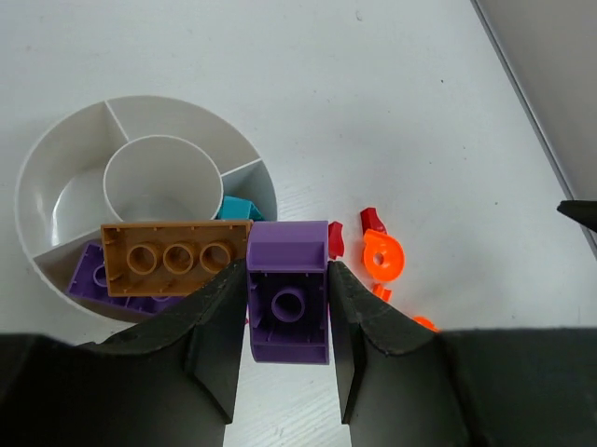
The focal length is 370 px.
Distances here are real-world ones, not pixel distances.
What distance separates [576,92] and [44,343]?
29.97 inches

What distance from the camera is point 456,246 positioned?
0.435 metres

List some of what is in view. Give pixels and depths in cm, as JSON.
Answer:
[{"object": "brown brick", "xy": [175, 256], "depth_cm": 17.0}, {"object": "white dish", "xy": [56, 168], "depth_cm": 22.5}, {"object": "purple brick", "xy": [290, 318], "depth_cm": 14.5}]

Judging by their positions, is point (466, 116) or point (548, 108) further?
point (548, 108)

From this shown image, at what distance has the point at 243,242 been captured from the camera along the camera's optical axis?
0.545 ft

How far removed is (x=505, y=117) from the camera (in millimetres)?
556

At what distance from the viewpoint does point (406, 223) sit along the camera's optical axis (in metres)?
0.414

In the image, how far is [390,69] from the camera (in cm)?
48.1

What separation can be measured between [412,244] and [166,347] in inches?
14.79

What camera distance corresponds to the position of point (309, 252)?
0.467ft

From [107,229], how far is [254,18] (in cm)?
35.0

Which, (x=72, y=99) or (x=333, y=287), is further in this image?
(x=72, y=99)

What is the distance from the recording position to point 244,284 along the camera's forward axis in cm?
14.0

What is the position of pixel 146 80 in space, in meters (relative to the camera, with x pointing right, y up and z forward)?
(-0.144, 0.139, 0.339)

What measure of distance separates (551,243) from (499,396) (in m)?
0.588

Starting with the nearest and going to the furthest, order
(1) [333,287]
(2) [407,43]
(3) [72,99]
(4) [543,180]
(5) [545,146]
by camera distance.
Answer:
(1) [333,287] < (3) [72,99] < (2) [407,43] < (4) [543,180] < (5) [545,146]

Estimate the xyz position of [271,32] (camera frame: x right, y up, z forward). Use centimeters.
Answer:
(-3.4, 22.7, 41.8)

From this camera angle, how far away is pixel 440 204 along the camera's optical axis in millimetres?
444
